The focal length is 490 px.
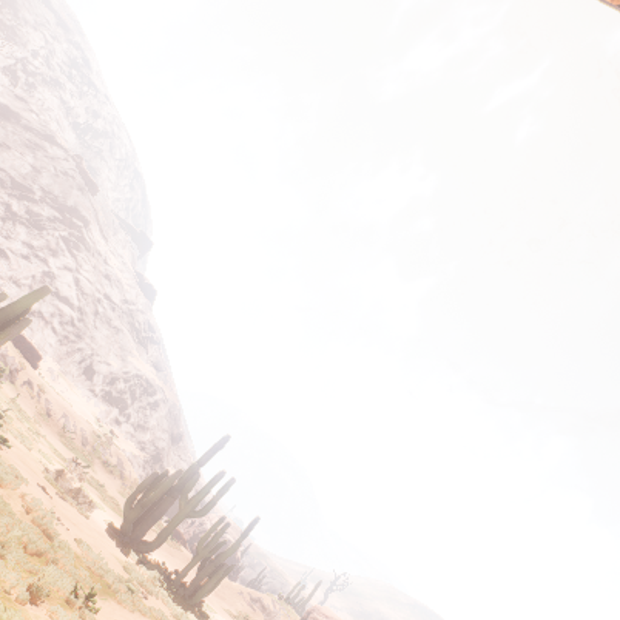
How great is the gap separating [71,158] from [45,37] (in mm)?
22172

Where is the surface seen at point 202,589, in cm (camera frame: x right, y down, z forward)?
(-382, 1018, 1716)

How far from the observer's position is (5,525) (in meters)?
9.24

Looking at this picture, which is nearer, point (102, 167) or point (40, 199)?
point (40, 199)

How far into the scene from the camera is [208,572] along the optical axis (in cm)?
1759

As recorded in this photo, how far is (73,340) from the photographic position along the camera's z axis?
47.0 metres

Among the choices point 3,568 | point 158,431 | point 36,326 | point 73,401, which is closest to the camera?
point 3,568

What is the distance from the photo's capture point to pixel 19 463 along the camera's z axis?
14.9 meters

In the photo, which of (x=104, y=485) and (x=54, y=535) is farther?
(x=104, y=485)

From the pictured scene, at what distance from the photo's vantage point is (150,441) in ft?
160

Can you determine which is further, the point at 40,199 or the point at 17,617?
the point at 40,199

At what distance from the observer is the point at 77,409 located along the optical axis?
39.8 metres

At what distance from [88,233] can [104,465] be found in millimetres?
33391

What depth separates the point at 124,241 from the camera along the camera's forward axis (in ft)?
232

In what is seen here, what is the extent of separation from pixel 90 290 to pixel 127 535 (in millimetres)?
38092

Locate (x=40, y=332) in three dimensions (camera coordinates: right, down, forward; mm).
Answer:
(-22220, 2292, 43478)

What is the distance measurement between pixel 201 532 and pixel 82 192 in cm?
4019

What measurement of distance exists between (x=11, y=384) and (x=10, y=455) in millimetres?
14062

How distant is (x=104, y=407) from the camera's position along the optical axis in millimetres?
46031

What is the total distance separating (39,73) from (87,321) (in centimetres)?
4018

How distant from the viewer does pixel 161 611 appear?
12.3m

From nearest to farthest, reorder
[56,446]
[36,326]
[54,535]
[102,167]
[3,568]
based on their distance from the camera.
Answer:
[3,568] < [54,535] < [56,446] < [36,326] < [102,167]

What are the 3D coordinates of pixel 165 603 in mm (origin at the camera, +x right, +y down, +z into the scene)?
(-4269, 8861, 14291)
